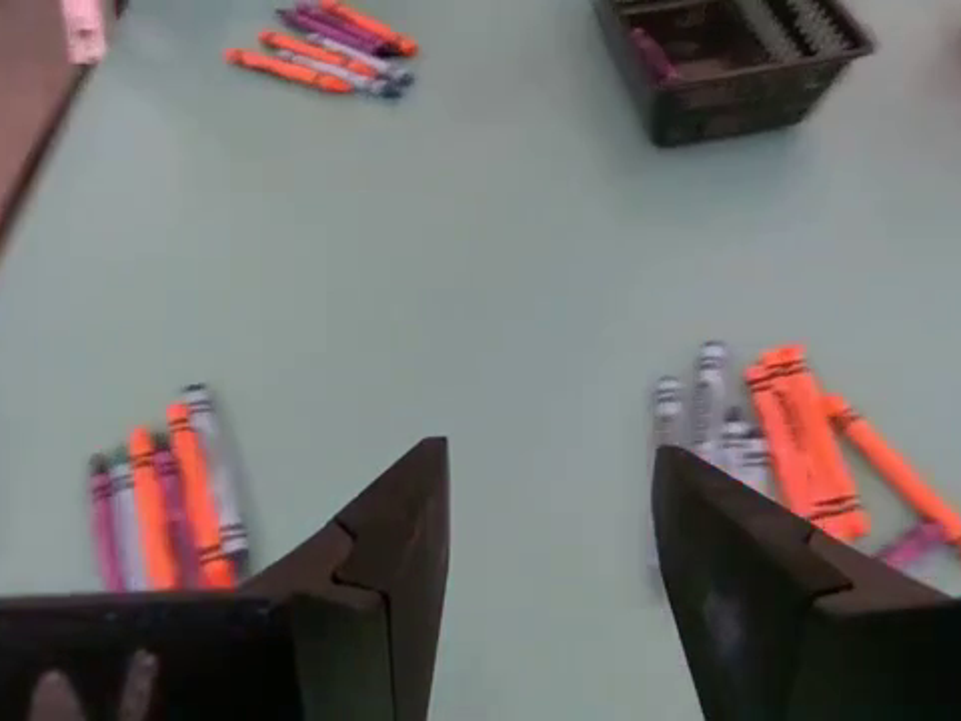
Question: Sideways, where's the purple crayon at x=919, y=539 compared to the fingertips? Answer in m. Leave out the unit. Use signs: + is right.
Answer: 0.148

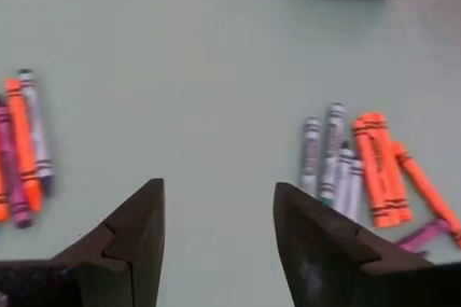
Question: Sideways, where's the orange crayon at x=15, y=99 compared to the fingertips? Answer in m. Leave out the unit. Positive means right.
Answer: -0.126

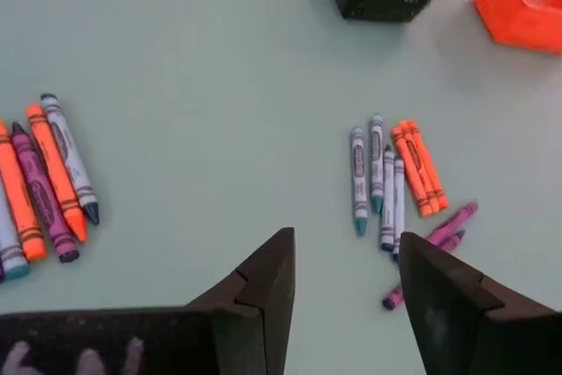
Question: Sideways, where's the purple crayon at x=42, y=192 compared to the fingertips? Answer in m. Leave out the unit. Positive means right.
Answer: -0.161

